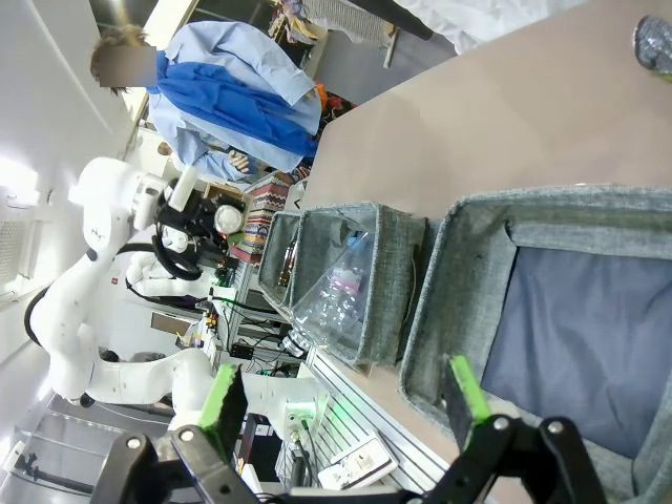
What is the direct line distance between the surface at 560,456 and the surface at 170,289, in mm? 2531
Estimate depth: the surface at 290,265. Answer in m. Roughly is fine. 0.94
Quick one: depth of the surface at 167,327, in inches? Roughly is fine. 125
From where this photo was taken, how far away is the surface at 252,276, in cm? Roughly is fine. 238
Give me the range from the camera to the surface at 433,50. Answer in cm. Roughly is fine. 210
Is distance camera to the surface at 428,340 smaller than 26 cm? No
